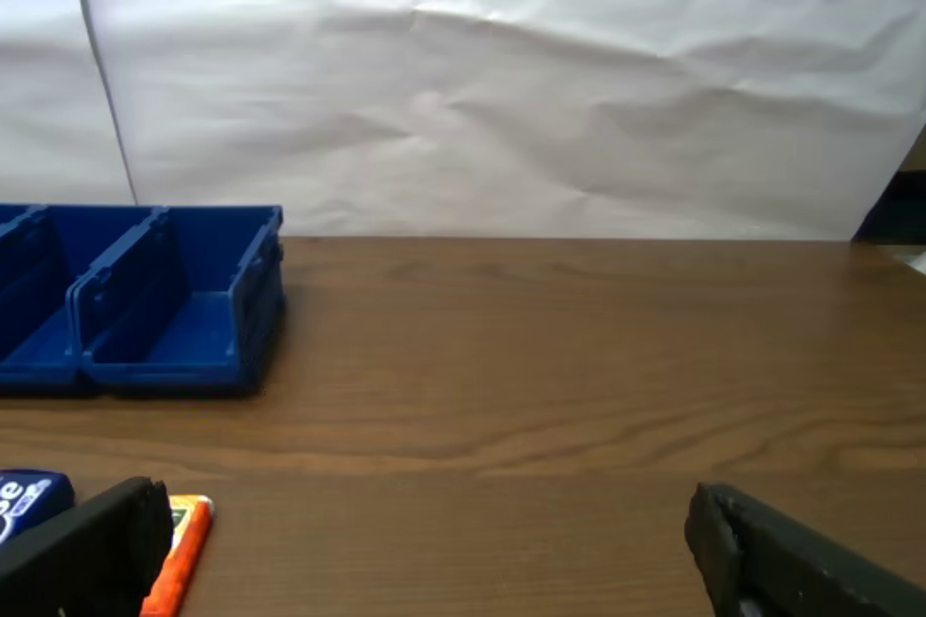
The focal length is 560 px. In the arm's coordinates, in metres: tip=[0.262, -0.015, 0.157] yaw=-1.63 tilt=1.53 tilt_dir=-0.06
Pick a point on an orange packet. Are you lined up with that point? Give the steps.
Orange packet: at (191, 506)
Where the gripper would land if it went straight down: below the picture
Offset right in the picture ≈ -0.120 m
Offset up in the picture ≈ 0.116 m
Picture right, in the arm's axes = (cos(yaw), sin(yaw)) = (cos(-1.63), sin(-1.63)) = (-0.059, -0.998)
Picture up, in the arm's axes = (-sin(yaw), cos(yaw)) = (0.998, -0.059)
Move = offset right · picture right + offset up · picture up = -0.120 · (-0.059, -0.998) + 0.116 · (0.998, -0.059) = (0.123, 0.113) m
Goal = tip + move = (0.262, -0.015) + (0.123, 0.113) = (0.385, 0.098) m
Length of the move = √(0.123² + 0.113²) = 0.167 m
Lined up (within 0.02 m)? 0.167 ≥ 0.02, so no
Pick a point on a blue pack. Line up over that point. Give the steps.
Blue pack: at (23, 496)
Where the gripper would land if it went straight down: below the picture
Offset right in the picture ≈ -0.197 m
Offset up in the picture ≈ 0.112 m
Picture right, in the arm's axes = (cos(yaw), sin(yaw)) = (cos(-1.63), sin(-1.63)) = (-0.059, -0.998)
Picture up, in the arm's axes = (-sin(yaw), cos(yaw)) = (0.998, -0.059)
Move = offset right · picture right + offset up · picture up = -0.197 · (-0.059, -0.998) + 0.112 · (0.998, -0.059) = (0.123, 0.190) m
Goal = tip + move = (0.262, -0.015) + (0.123, 0.190) = (0.385, 0.175) m
Length of the move = √(0.123² + 0.190²) = 0.226 m
Lined up to begin with (within 0.02 m)? 0.226 ≥ 0.02, so no
